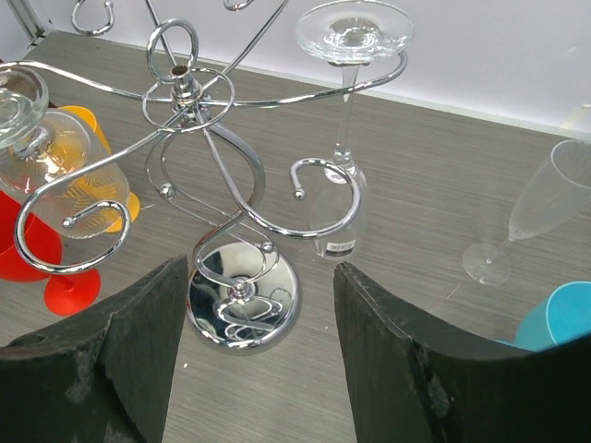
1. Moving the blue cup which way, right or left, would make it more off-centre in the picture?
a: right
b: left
a
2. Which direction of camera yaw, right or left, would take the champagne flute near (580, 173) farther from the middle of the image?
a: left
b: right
a
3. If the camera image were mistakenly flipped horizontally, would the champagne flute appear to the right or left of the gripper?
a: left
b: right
a
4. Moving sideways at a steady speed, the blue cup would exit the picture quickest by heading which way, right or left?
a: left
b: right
b
